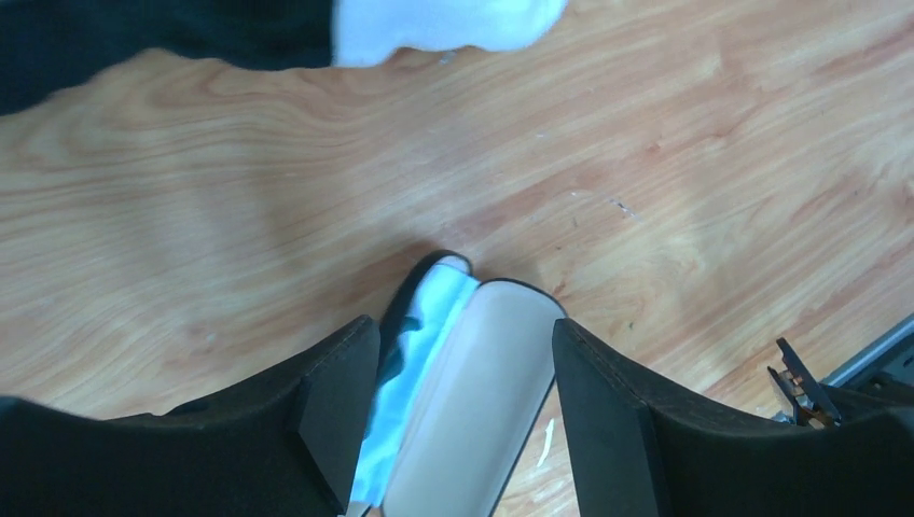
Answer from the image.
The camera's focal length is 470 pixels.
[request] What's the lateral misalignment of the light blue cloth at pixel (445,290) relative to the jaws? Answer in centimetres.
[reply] 1.0 left
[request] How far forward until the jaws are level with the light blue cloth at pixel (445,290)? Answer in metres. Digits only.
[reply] 0.060
